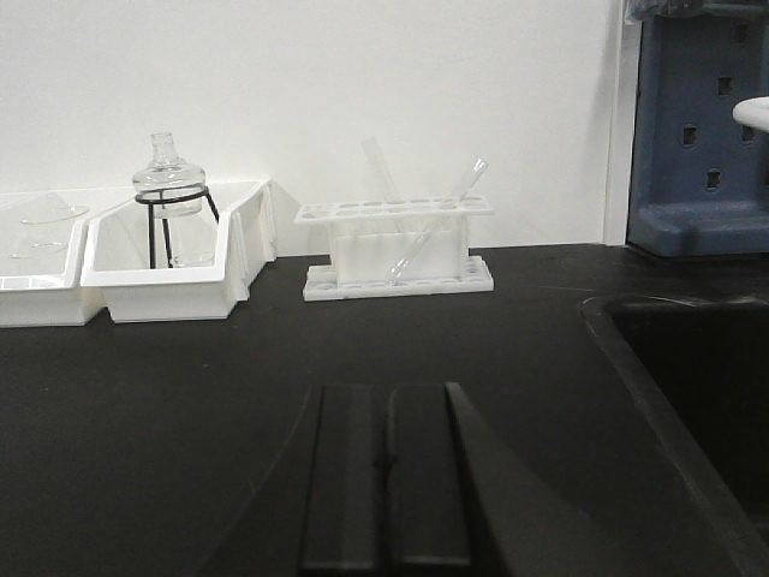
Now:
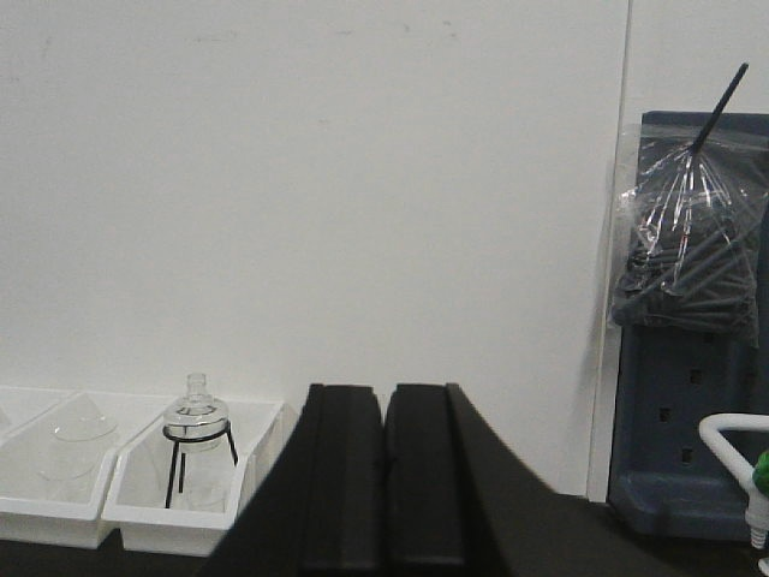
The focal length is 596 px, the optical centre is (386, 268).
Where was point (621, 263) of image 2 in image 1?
out of view
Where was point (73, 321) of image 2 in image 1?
[21, 110]
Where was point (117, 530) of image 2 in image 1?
[105, 309]
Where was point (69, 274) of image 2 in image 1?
[3, 54]
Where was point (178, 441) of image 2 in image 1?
[152, 204]
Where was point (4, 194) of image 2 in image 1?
out of view
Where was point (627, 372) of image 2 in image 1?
[648, 90]
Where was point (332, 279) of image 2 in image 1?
[302, 24]
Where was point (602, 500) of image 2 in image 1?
[621, 243]
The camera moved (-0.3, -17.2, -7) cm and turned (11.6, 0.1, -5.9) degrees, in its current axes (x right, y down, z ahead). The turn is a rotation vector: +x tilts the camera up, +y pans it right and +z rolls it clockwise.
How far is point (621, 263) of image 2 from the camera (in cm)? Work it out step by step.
In image 1: out of view, so can't triangulate
Depth ~ 78.2 cm
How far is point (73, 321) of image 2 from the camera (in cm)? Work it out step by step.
In image 1: (21, 110)
Lens distortion: small
Without the rotation = (21, 110) rotated by (-11.6, -0.1, 5.9) degrees = (45, 199)
Parallax in y = 199 - 321 = -122 px
Pixels from centre = 199 - 268 = -69 px
Depth = (focal length * move down - pixels from centre * move ahead) / parallax = (596 * (-17.2) - (-69) * (-7)) / (-122) = (-10251.2 - 483) / (-122) = -10734.2 / (-122) = 88.0 cm
